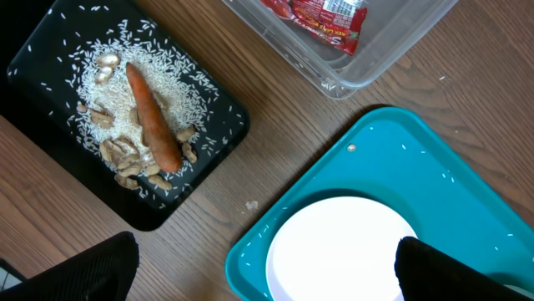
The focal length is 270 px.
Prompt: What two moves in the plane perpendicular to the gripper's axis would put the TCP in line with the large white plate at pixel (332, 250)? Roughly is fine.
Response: 3in to the right / 7in down

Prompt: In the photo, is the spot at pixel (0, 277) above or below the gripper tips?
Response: Below

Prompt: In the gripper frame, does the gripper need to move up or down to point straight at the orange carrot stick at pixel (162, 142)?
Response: Down

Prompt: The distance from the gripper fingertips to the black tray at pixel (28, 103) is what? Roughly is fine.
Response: Roughly 15in

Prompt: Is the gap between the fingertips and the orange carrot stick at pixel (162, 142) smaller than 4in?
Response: No

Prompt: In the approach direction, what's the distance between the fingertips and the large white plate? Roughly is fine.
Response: Roughly 7in

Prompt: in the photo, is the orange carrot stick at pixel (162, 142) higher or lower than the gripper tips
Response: Higher

